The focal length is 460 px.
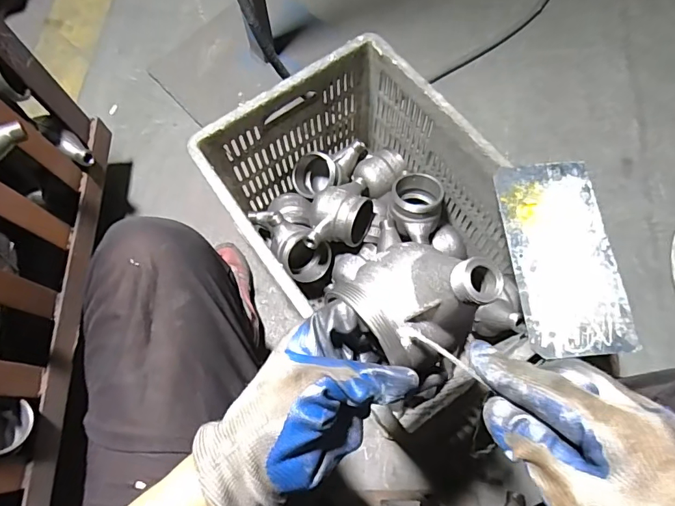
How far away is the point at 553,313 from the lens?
513mm

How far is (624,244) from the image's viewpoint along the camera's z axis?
847mm

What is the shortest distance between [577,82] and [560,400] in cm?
91.6

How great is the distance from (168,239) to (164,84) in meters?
0.669

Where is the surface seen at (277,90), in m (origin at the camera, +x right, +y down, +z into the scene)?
(-0.082, -0.221, 0.627)

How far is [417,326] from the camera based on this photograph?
0.928 ft

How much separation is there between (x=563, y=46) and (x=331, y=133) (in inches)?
22.56

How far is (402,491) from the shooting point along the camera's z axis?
68.7 centimetres

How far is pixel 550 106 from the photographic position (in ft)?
3.031

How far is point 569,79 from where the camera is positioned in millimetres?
947

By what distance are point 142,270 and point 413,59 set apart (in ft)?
2.622

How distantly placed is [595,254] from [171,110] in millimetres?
790

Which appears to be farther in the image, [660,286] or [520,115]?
[520,115]

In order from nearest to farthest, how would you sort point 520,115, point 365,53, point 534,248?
point 534,248
point 365,53
point 520,115

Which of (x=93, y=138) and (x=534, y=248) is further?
(x=93, y=138)

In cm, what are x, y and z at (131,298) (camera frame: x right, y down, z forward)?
(-15.4, 3.4, 34.4)

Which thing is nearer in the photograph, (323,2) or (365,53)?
(365,53)

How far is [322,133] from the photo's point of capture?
0.770 m

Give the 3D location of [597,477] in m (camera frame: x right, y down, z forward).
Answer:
(0.117, 0.101, 0.207)

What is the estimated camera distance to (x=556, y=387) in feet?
0.752

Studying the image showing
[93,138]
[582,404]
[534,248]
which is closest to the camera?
[582,404]

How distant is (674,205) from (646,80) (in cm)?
28.4

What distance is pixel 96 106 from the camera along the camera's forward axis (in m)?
0.922
